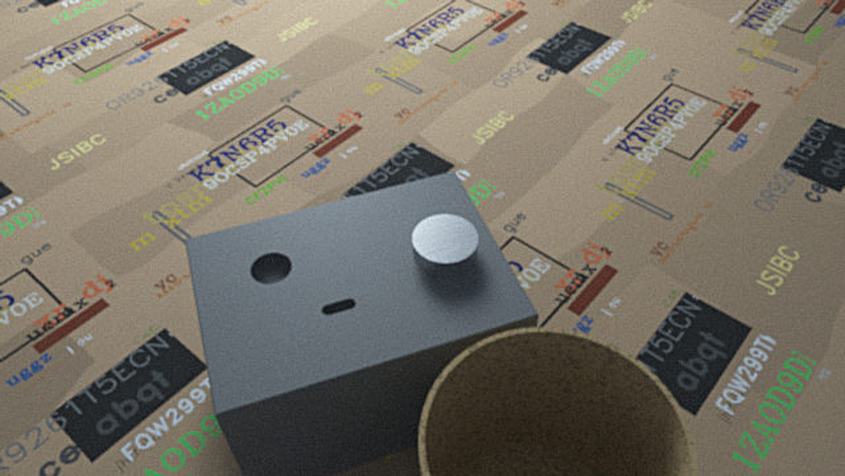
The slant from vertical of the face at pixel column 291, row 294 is 90°.
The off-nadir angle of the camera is 43°.
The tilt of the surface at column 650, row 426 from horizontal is 89°.
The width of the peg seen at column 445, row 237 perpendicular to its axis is 0.023 m.
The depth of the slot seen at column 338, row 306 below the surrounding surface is 0.006 m.
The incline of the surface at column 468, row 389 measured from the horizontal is 88°.
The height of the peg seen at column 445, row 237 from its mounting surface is 0.008 m.
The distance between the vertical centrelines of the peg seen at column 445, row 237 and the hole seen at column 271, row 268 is 0.061 m.
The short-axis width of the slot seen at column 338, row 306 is 0.005 m.
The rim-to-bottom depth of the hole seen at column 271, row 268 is 0.006 m.
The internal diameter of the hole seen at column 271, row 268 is 0.014 m.
